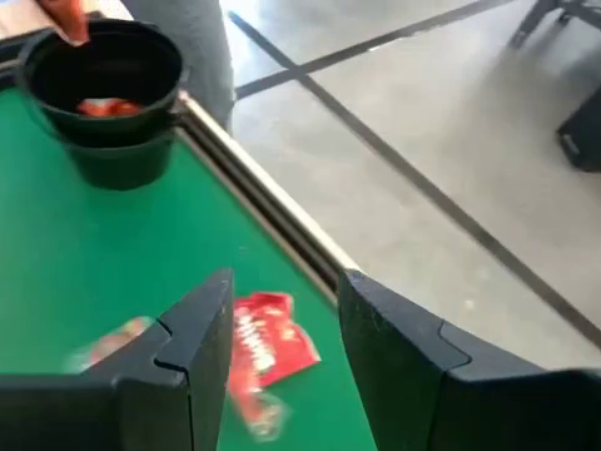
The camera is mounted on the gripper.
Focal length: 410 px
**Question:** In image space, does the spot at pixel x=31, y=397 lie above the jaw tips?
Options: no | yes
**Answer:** no

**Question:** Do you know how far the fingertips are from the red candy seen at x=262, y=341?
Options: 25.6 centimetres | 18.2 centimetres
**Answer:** 25.6 centimetres

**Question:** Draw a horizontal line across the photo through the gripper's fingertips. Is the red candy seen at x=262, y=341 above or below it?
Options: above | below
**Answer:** below

